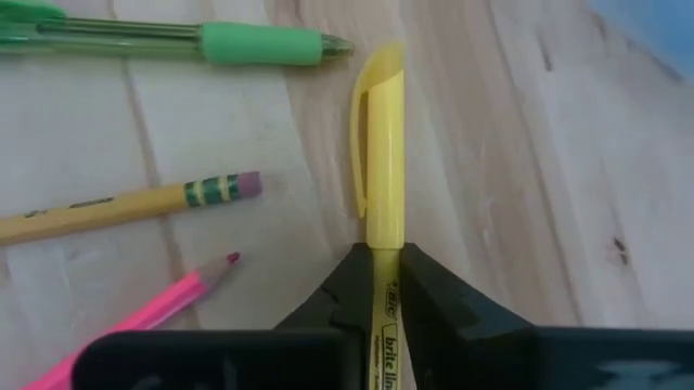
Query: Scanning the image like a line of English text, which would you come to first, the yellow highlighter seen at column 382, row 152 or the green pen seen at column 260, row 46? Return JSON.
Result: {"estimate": "the green pen"}
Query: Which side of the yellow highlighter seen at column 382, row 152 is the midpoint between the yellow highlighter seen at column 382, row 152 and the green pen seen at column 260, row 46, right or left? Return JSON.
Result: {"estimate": "left"}
